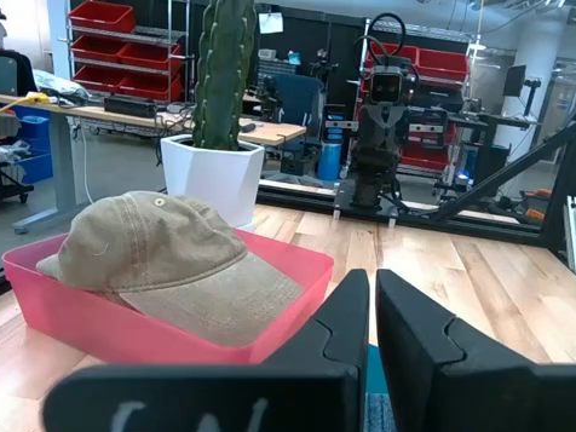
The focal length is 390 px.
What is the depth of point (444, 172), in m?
5.095
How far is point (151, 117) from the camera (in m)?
2.193
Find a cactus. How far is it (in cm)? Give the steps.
Location: (230, 79)
Edge pixels: (197, 70), (248, 76)
Span in the image = √((248 - 197)² + (76 - 70)²) = 51 px
True span ≈ 6.6 cm
Depth = focal length × true span / span in the image = 390 × 6.6 / 51 = 50.5 cm
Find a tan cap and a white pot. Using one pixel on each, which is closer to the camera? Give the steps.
Tan cap: pixel (153, 253), depth ≈ 31.9 cm
White pot: pixel (214, 176), depth ≈ 53.3 cm
Comparison: 31.9 < 53.3
Answer: tan cap
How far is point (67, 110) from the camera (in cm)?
216.7
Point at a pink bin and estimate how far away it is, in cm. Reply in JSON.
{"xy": [111, 332], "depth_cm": 31.5}
